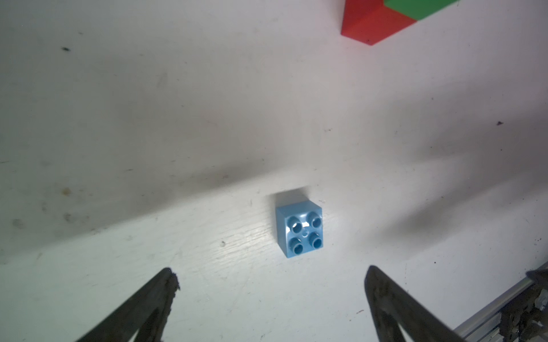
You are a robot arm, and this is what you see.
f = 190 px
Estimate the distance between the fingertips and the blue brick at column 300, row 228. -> About 5.1 cm.
